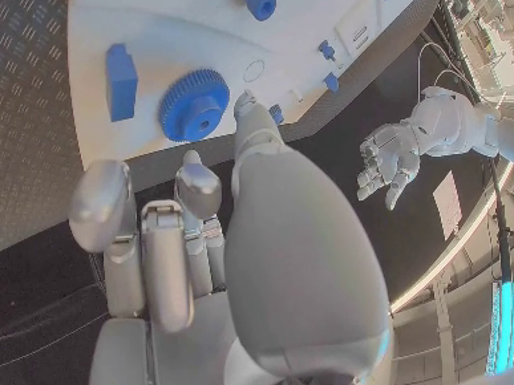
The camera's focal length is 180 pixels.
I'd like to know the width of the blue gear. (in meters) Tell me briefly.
The blue gear has a width of 0.056 m.
